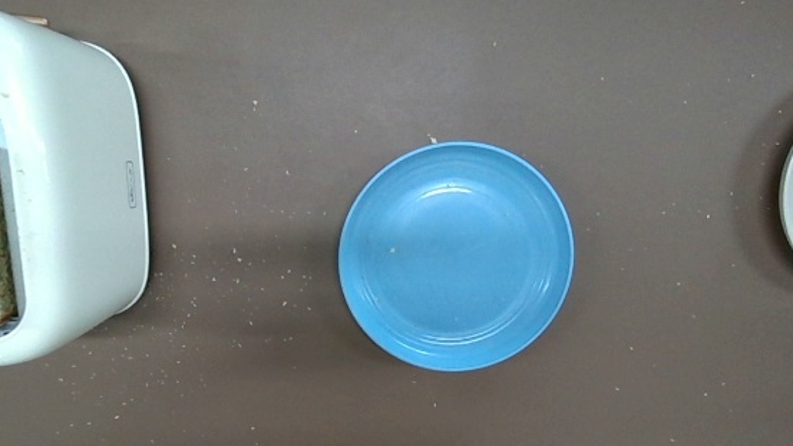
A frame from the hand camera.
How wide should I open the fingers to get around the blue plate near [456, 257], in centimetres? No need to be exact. Best guess: 20 cm.
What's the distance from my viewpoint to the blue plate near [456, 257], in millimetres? Looks like 490 mm.
